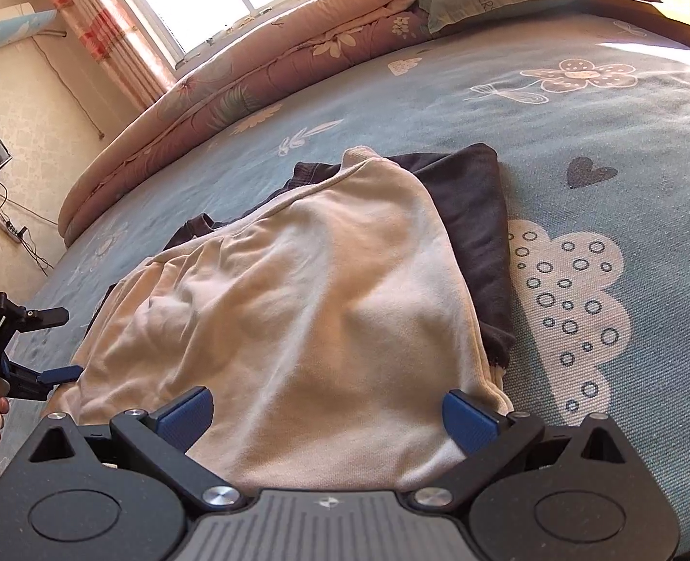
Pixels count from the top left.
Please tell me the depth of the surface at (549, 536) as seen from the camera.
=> Approx. 4.0 cm.
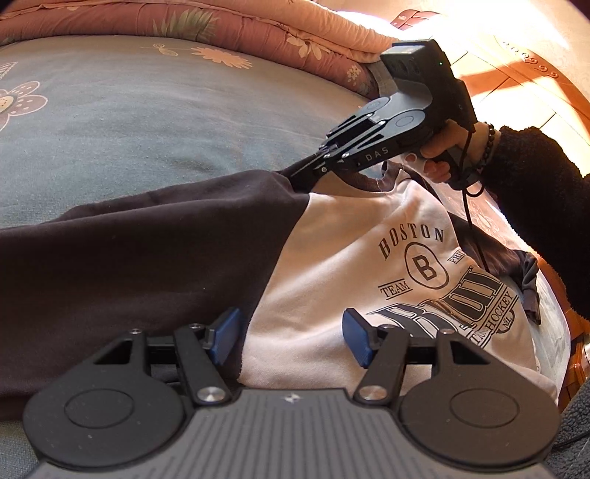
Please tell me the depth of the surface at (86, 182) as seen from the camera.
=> Approx. 16.6 cm.
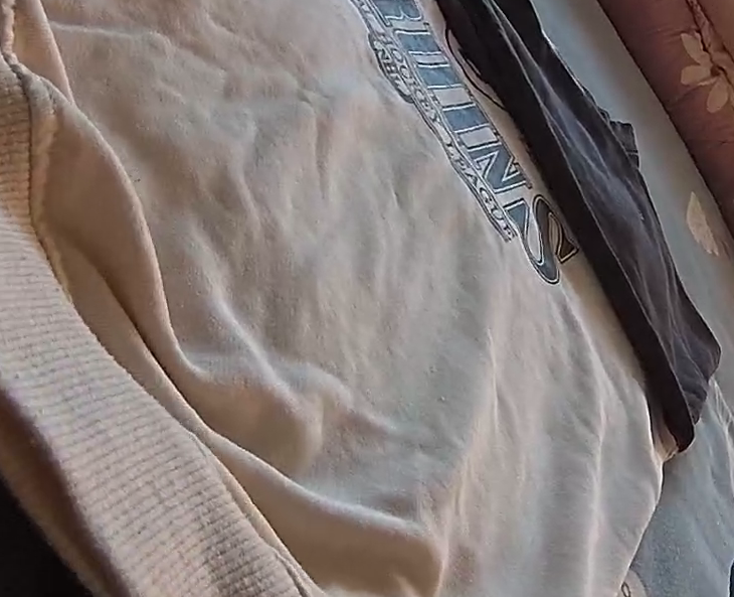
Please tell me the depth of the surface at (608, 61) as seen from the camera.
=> Approx. 75.3 cm.
